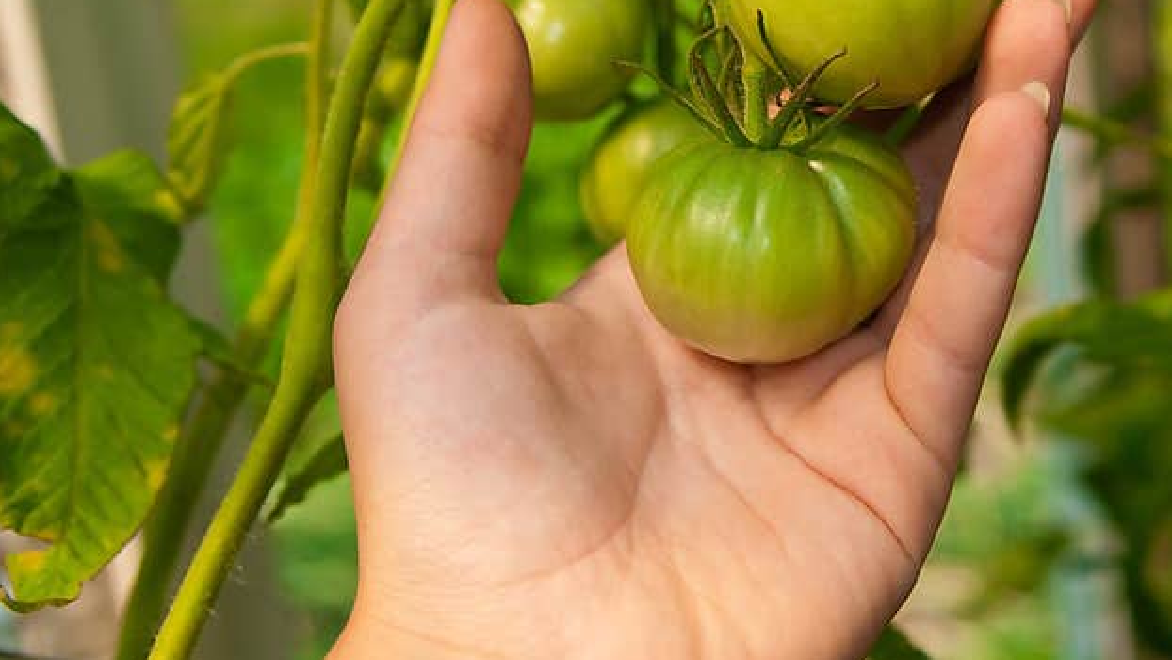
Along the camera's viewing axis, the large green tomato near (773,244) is 388 millimetres out.
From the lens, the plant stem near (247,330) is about 452 millimetres away.
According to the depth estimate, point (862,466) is 428 millimetres from the camera.
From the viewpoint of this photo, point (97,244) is 411 millimetres away.
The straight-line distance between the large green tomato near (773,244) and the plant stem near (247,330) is 121 millimetres.
